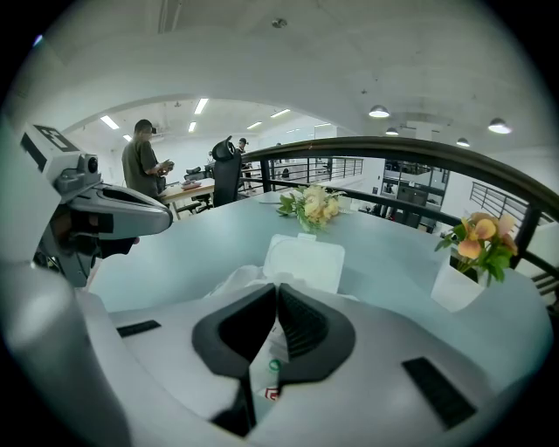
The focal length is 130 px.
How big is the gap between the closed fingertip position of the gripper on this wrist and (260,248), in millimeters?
171

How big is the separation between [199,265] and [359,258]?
0.309 m

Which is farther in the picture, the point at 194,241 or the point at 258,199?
the point at 258,199

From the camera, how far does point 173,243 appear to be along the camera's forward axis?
305 mm

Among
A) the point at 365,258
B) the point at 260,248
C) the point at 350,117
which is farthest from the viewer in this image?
the point at 350,117

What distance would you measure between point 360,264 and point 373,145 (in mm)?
418

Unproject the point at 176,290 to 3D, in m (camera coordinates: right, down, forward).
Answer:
(-0.175, 0.117, 0.173)

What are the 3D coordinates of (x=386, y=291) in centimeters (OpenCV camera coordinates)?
(15.9, 10.6, 15.3)

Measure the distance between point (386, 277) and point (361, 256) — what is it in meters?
0.062

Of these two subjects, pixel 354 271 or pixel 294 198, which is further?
pixel 294 198

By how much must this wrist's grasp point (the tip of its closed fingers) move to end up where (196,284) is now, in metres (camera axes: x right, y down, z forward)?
(-0.135, 0.054, 0.083)

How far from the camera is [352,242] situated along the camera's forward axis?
269 mm

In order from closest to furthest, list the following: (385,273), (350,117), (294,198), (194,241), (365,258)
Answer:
(385,273) < (365,258) < (194,241) < (294,198) < (350,117)

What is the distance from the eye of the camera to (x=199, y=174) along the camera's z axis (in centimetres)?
272.6

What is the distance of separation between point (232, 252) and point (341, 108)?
16.178 ft

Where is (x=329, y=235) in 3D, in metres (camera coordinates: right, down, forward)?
(0.117, 0.034, 0.301)

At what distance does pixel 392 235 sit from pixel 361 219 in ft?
0.341

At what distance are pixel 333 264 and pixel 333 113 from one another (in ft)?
15.483

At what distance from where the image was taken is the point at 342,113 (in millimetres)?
3304

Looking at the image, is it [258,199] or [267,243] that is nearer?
[267,243]

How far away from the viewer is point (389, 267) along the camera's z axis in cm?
19.1

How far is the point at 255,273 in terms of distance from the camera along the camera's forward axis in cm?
16.2

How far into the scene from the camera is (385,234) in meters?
0.281

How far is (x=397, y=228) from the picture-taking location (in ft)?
0.984

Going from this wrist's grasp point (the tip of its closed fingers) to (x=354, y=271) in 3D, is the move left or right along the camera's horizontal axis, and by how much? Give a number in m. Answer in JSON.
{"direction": "right", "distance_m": 0.131}

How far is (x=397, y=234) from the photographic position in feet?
0.903

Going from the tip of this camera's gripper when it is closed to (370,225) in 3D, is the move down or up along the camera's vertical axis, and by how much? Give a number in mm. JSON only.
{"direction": "up", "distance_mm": 40}
